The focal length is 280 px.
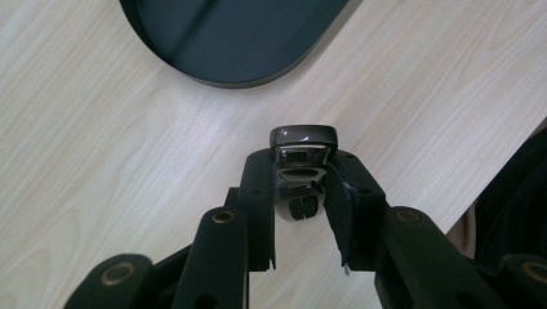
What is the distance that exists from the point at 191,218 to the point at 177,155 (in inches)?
2.07

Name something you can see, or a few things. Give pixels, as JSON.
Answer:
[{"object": "dark glossy key fob", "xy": [303, 137]}]

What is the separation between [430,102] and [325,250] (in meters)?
0.15

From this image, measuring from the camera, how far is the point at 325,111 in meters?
0.22

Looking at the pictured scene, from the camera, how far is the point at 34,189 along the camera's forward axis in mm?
223

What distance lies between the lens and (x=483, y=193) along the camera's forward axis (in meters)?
0.29

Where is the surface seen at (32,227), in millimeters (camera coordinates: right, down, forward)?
(-196, 59, 226)

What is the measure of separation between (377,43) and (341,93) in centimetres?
4.8

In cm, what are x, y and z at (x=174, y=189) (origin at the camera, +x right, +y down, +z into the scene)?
(-8.0, 2.8, 22.6)

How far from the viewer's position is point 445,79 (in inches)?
8.74

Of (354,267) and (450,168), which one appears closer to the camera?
(354,267)

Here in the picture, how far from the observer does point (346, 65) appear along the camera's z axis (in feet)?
0.72

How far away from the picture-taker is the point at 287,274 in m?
0.23

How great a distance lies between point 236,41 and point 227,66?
20 millimetres

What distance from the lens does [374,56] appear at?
22.0 centimetres

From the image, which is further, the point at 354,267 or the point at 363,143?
the point at 363,143

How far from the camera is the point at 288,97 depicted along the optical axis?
0.725ft
